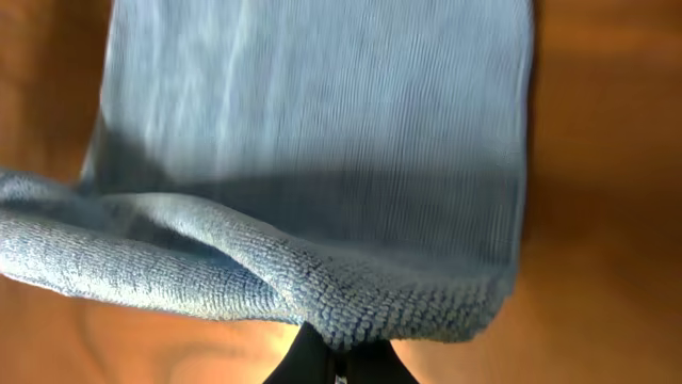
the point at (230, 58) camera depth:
219 mm
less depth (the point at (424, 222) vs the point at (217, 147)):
The point at (424, 222)
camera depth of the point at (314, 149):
187 mm
